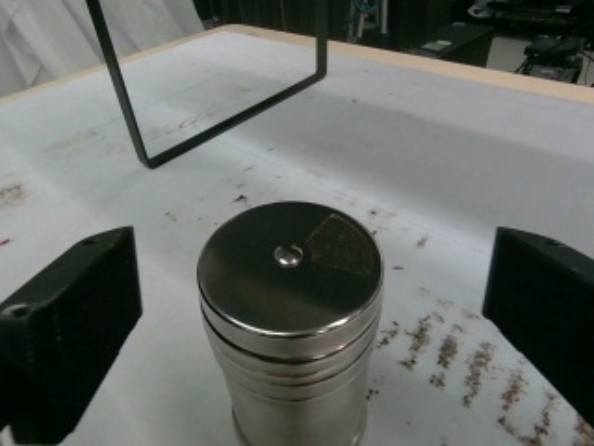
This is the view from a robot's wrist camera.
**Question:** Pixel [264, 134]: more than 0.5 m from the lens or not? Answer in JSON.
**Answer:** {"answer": false}

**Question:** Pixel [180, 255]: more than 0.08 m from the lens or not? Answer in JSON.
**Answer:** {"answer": true}

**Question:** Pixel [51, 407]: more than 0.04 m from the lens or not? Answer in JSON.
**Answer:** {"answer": true}

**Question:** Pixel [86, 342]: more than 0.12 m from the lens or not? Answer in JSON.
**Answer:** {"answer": false}

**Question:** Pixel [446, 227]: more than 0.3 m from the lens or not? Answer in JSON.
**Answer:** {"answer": false}

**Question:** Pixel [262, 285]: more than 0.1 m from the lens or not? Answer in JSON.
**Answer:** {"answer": false}

